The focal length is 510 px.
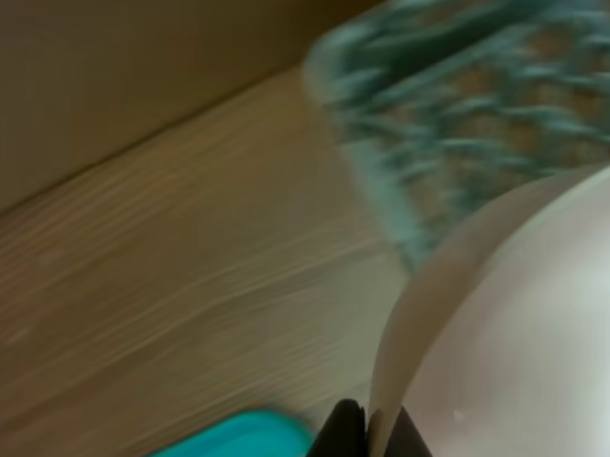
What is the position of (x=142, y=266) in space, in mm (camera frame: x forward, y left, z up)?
(426, 128, -31)

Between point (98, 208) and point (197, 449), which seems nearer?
point (197, 449)

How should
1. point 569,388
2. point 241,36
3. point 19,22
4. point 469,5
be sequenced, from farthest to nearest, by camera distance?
1. point 241,36
2. point 469,5
3. point 19,22
4. point 569,388

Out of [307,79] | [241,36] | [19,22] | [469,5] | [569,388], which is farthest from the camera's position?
[307,79]

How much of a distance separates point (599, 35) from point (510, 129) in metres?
0.086

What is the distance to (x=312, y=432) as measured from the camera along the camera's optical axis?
36.9cm

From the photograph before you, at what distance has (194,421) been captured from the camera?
1.282ft

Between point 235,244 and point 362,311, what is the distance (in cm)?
11.4

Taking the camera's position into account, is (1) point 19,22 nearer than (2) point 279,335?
Yes

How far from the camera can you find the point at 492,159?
1.214 ft

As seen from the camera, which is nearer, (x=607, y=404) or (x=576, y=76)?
(x=607, y=404)

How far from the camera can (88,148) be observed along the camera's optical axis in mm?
423

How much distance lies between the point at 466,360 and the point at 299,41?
33.9 centimetres

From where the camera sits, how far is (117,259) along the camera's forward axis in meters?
0.432

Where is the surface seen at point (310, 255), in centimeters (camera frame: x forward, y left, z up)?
(39.6, -0.5, -2.1)

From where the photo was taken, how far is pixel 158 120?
427 millimetres

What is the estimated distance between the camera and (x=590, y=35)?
0.334 m

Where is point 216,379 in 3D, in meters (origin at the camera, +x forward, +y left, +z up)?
(0.394, 0.066, -0.115)

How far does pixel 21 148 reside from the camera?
0.391m

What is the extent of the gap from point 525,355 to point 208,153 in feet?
1.142

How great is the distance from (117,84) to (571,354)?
0.341 metres

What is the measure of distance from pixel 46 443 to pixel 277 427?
0.185 m

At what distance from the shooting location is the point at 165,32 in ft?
1.125
